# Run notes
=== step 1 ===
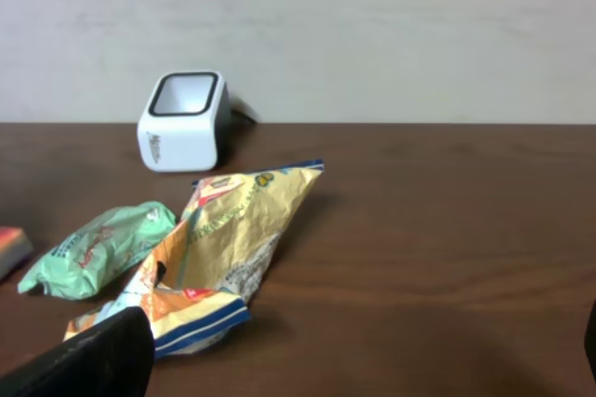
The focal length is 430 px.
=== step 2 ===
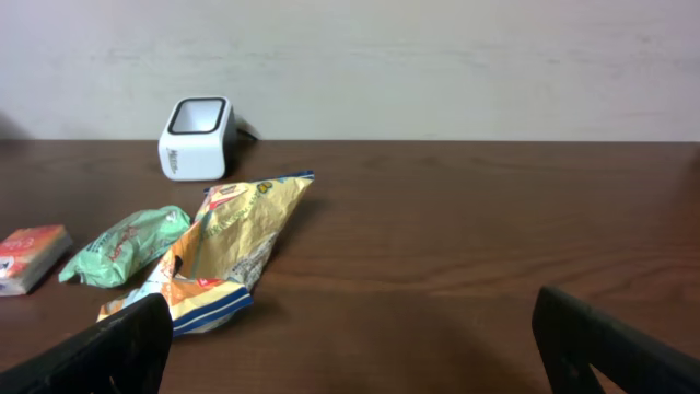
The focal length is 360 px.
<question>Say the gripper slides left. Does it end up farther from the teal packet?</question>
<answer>No.</answer>
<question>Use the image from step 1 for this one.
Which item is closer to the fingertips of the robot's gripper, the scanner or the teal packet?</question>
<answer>The teal packet.</answer>
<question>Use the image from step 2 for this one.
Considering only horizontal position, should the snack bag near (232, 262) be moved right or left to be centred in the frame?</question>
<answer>Right.</answer>
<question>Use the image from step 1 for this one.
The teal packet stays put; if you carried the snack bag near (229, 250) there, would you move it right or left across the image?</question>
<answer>Left.</answer>
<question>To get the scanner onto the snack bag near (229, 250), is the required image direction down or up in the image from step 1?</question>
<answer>Down.</answer>
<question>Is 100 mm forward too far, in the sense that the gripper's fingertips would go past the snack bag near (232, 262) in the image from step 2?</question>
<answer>No.</answer>
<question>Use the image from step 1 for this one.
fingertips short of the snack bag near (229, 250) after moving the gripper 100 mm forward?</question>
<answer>Yes.</answer>
